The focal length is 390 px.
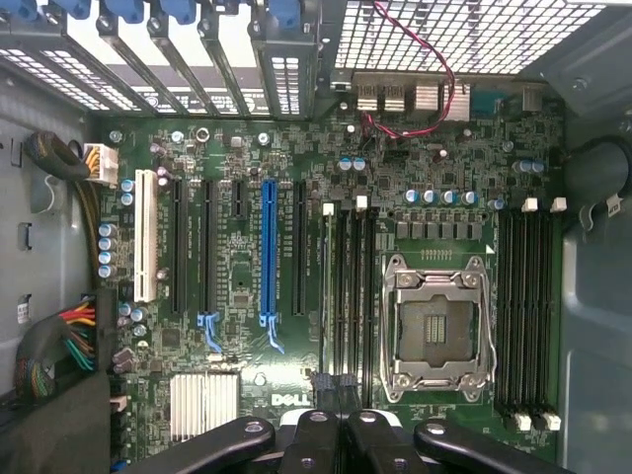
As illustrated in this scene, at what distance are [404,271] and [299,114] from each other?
0.418 feet

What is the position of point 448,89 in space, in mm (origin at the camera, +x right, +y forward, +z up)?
(84, 243, 96)

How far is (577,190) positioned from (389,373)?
0.181 meters

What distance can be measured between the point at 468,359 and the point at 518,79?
188 millimetres

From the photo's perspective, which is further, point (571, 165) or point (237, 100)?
point (571, 165)

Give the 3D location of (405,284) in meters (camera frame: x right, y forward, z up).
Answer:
(0.062, 0.266, -0.030)

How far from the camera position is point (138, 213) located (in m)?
0.251

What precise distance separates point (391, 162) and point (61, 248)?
8.67 inches

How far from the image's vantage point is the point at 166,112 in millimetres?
257

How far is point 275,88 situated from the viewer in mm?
211

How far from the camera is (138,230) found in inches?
9.89

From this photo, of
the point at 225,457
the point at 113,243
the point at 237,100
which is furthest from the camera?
the point at 113,243

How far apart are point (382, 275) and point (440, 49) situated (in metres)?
0.143

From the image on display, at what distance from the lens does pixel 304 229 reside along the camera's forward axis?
262mm

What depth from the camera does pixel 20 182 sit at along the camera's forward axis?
0.201m

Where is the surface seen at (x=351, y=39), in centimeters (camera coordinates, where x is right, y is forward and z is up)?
(1.8, 19.7, 10.3)

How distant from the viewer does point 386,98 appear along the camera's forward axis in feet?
0.839

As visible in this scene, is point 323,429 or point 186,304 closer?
point 323,429

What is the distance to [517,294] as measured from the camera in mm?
272

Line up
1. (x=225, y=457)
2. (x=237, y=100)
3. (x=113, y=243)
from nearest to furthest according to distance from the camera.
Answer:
1. (x=225, y=457)
2. (x=237, y=100)
3. (x=113, y=243)

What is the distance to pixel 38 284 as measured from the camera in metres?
0.215

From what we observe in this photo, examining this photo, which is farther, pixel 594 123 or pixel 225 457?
pixel 594 123

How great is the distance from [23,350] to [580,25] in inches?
12.41
